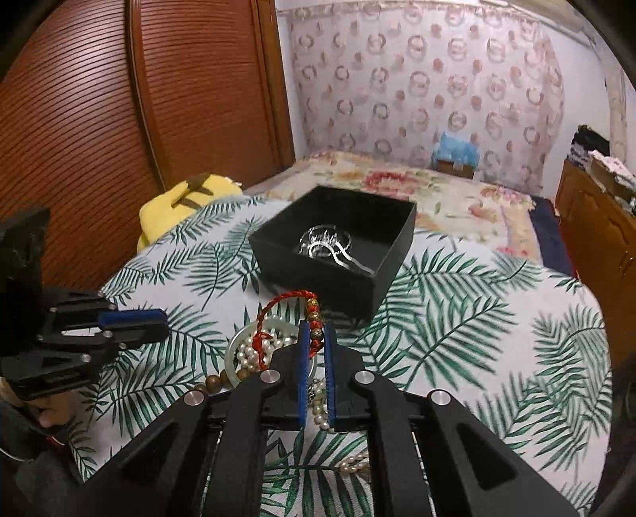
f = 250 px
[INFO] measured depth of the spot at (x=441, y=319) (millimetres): 196
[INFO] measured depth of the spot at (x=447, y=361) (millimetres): 166
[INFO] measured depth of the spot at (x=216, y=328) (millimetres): 220
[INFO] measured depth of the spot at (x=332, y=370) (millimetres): 86
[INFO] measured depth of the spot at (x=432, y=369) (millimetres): 164
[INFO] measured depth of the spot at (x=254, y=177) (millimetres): 1220
